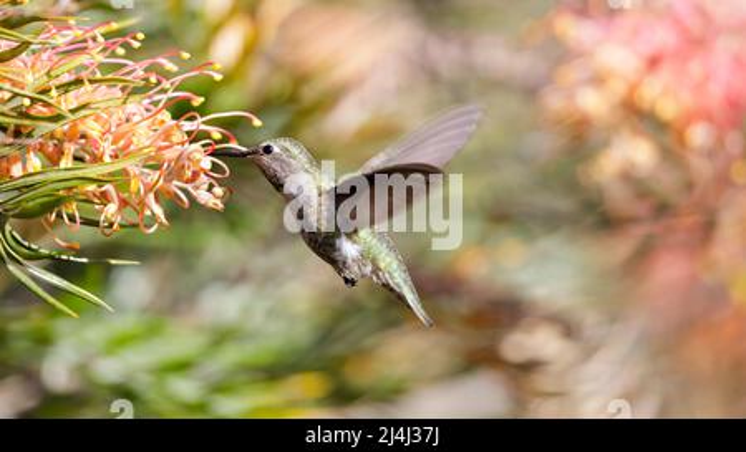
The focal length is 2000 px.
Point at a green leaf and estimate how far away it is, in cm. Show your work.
Location: (67, 287)
Endpoints: (25, 265), (113, 310)
Apparent span = sqrt((113 - 25)^2 + (310 - 265)^2) = 99 px
Real span: about 3.0 cm
Distance from the camera = focal length * real span / apparent span = 2000 * 3.0 / 99 = 60.6 cm
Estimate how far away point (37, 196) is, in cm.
61.8
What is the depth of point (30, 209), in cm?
62.2
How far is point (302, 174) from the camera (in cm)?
72.5
